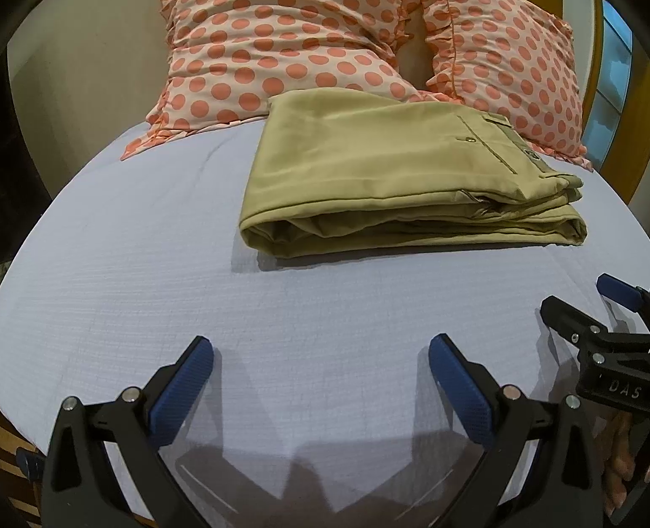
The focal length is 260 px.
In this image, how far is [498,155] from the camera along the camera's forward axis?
0.667ft

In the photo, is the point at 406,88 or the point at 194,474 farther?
the point at 406,88

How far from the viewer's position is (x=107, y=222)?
0.18 metres

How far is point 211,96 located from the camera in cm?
27.5

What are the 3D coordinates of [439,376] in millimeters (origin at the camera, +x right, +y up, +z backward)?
(50, -49, -97)

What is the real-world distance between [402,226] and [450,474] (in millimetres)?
139

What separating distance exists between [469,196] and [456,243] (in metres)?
0.03

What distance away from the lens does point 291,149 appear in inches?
6.08

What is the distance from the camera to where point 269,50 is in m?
0.27

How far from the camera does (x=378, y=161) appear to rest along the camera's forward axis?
0.15 meters

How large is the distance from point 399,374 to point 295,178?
0.11 metres

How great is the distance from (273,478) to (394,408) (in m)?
0.06

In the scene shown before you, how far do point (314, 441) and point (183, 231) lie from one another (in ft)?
0.52

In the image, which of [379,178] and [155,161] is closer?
[379,178]

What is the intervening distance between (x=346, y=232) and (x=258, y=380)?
0.296 ft

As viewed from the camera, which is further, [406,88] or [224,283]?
[406,88]

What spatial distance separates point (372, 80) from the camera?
30.1 centimetres

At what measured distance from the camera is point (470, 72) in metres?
0.29

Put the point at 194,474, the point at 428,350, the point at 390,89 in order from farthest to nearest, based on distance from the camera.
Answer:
the point at 390,89
the point at 428,350
the point at 194,474

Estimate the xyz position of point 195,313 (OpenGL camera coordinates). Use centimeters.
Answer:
(-7.1, -2.7, -12.7)

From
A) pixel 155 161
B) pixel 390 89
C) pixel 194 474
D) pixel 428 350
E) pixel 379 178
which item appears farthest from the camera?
pixel 390 89

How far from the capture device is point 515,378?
10.1 centimetres

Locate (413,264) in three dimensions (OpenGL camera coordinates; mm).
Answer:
(54, 0, -150)
